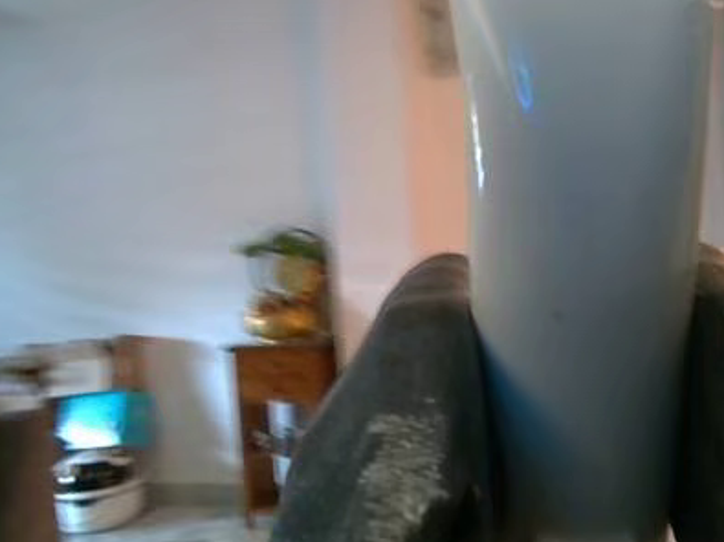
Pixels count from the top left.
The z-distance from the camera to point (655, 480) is 6.7 cm.
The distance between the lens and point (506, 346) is 6.6 cm.
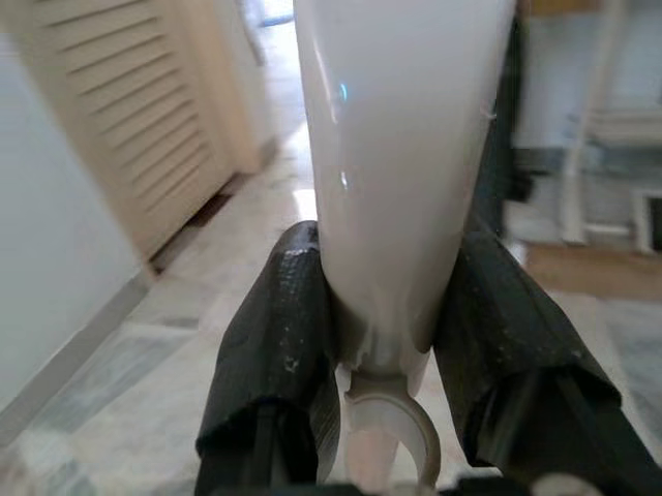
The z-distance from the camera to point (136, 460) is 86.0 cm.
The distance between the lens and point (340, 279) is 6.5 cm.
